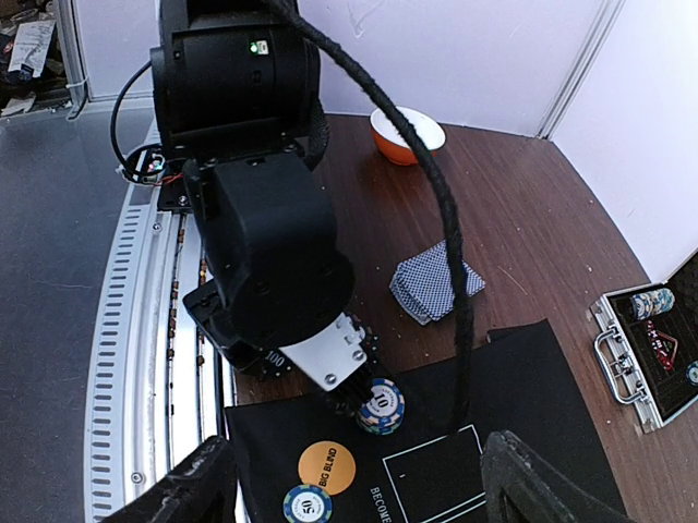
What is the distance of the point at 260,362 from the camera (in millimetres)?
265

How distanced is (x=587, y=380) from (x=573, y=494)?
0.423m

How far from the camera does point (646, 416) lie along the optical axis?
1.143 feet

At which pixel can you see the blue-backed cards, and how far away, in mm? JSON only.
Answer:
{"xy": [435, 281], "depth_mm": 392}

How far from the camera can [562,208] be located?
593 mm

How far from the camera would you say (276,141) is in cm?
17.1

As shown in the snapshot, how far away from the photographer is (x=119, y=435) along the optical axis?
252mm

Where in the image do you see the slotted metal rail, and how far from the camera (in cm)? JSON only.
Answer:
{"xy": [143, 328], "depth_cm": 31.8}

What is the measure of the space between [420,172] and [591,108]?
18.78 inches

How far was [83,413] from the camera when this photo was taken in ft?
0.828

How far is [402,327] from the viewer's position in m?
0.384

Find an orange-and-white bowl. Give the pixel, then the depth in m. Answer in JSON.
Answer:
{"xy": [389, 144], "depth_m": 0.509}

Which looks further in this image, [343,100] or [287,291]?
[343,100]

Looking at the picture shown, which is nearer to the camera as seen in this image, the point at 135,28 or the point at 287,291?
the point at 287,291

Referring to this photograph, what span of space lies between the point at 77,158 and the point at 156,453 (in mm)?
440

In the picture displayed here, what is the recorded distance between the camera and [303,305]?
0.513ft

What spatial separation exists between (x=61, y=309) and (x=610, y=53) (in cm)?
102.4

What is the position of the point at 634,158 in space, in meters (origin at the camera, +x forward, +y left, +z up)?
(0.568, -0.551, 0.197)

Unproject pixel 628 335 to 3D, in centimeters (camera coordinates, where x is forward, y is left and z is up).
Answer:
(39.9, -37.1, -10.3)

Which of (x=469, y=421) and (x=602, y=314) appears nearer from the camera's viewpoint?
(x=469, y=421)
